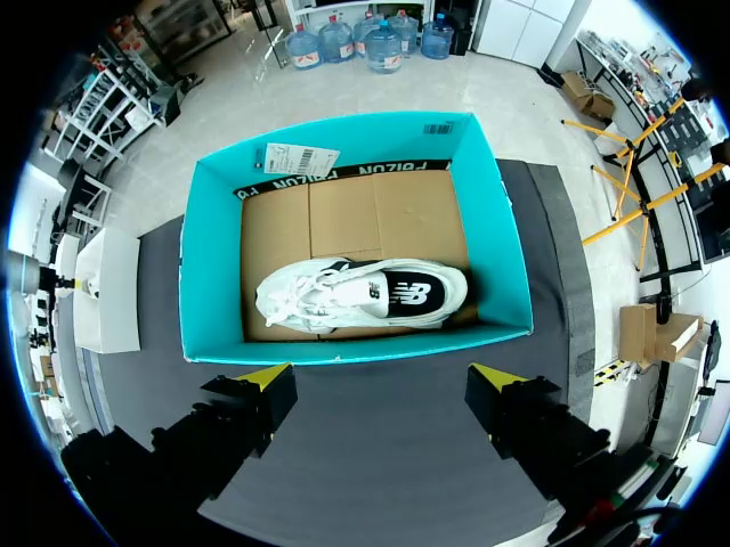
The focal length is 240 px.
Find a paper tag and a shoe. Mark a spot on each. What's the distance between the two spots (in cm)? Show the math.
Paper tag: pixel (285, 158), depth ≈ 30.5 cm
Shoe: pixel (317, 295), depth ≈ 28.8 cm
Difference across the image ≈ 21.1 cm
Depth difference = 30.5 - 28.8 = 1.7 cm
Distance = sqrt(difference across the image^2 + depth difference^2) = sqrt(21.1^2 + 1.7^2) = 21.2 cm
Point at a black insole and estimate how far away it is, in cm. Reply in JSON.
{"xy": [416, 293], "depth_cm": 31.8}
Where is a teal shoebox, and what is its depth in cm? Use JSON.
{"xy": [389, 141], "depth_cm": 30.5}
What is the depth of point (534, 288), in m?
0.369
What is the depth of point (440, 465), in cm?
32.8
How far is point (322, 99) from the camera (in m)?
1.361
